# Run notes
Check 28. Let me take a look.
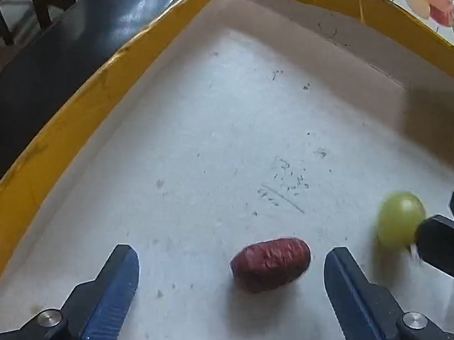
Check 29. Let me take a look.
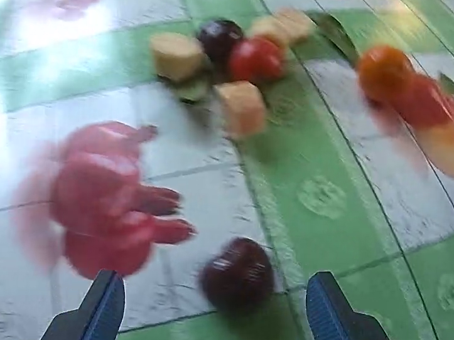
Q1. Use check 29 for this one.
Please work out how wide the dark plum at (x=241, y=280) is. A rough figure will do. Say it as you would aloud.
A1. three centimetres

